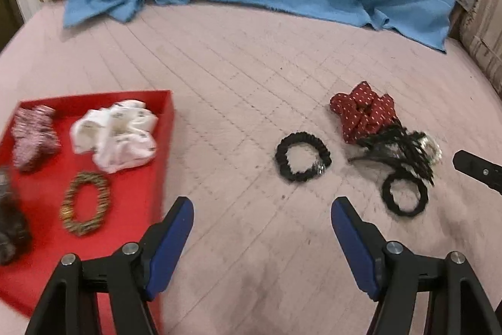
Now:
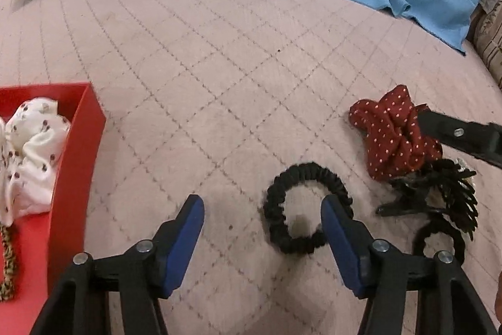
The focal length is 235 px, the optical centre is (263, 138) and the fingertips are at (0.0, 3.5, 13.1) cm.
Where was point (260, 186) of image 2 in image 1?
[272, 145]
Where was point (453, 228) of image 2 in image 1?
[414, 176]
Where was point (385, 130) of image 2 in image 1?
[351, 110]
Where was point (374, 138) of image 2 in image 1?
[346, 117]
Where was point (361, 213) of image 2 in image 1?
[337, 162]
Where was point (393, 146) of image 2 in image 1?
[356, 119]
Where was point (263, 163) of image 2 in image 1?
[274, 134]
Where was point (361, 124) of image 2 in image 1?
[337, 109]
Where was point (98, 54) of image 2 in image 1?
[159, 75]
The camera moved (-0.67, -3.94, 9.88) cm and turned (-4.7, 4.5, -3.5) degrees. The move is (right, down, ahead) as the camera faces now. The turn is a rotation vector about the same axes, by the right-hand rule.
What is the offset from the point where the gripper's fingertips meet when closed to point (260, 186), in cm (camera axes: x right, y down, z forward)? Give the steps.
In image 1: (272, 145)
Lens distortion: small
Without the rotation = (272, 145) rotated by (4.7, -4.5, 3.5) degrees = (254, 126)
Parallax in y = 126 - 186 = -60 px
Pixels from centre = 126 - 138 = -12 px
Depth = (focal length × move down - pixels from centre × move ahead) / parallax = (235 × (-3.94) - (-12) × 9.88) / (-60) = (-925.9 - (-118.56)) / (-60) = -807.34 / (-60) = 13.5 cm
Right of the camera = (x - centre x) × depth / focal length = (260 - 263) × 13.5 / 235 = -0.2 cm
Down from the camera = (y - centre y) × depth / focal length = (186 - 138) × 13.5 / 235 = 2.8 cm
Offset = (right, down, depth) - fingertips = (-0.2, 2.8, 13.5) - (0.0, 3.5, 13.1) = (-0.2, -0.7, 0.4) cm
If I closed now, would that point be between the fingertips? maybe
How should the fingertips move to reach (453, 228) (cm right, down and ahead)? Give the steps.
In image 1: (414, 176)
Lens distortion: too large to triangulate
Estimated depth ≈ 13.5 cm
Right of the camera ≈ 15.7 cm
Down from the camera ≈ 7.4 cm
Offset = (right, down, depth) - fingertips = (15.7, 7.4, 13.5) - (0.0, 3.5, 13.1) = (15.7, 3.9, 0.4) cm
If I closed now, would that point be between the fingertips? no
